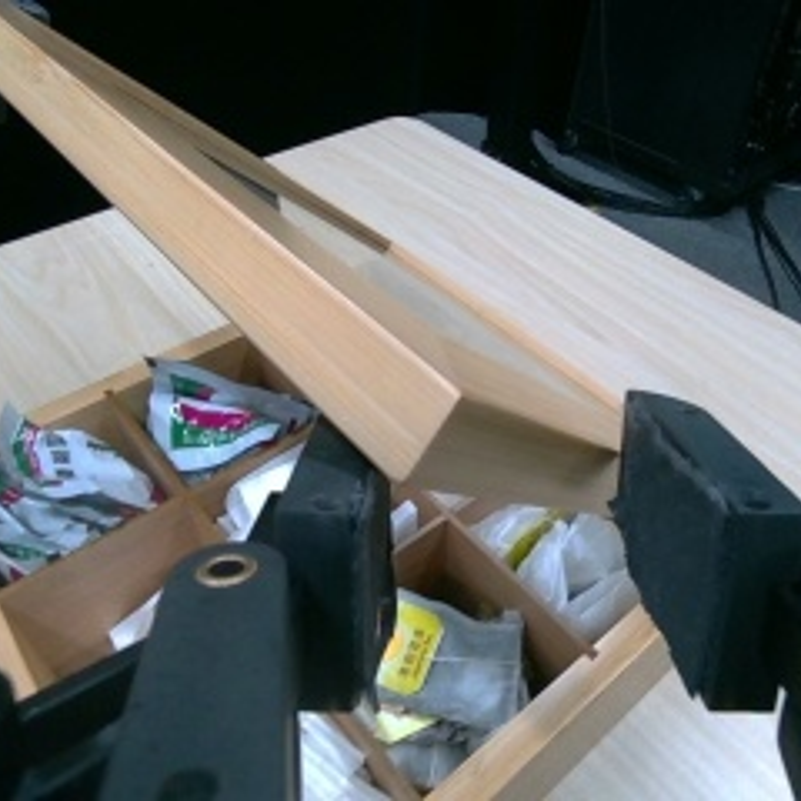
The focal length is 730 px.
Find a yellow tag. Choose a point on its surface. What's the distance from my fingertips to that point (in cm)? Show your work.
Where the fingertips would meet: pixel (499, 455), depth ≈ 11.2 cm
Yellow tag: pixel (402, 675), depth ≈ 23.7 cm
Ahead = object depth - fingertip depth = 23.7 - 11.2 = 12.5 cm
Right of the fingertips ≈ -2.2 cm
Down from the fingertips ≈ 8.2 cm
Total distance = sqrt(ahead^2 + right^2 + down^2) = sqrt(12.5^2 + (-2.2)^2 + 8.2^2) = 15.1 cm
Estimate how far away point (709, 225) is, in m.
1.751
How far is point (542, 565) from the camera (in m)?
0.252
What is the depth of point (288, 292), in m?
0.088
